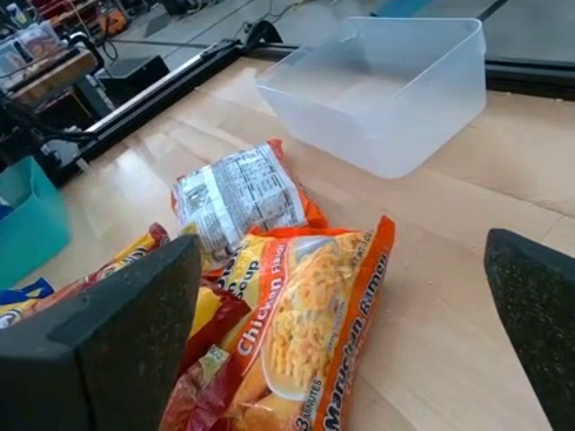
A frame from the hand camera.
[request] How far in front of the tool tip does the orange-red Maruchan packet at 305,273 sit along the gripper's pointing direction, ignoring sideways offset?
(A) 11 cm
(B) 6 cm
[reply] (A) 11 cm
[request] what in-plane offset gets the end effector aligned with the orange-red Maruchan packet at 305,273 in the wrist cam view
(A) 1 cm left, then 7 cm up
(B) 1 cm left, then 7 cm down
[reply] (B) 1 cm left, then 7 cm down
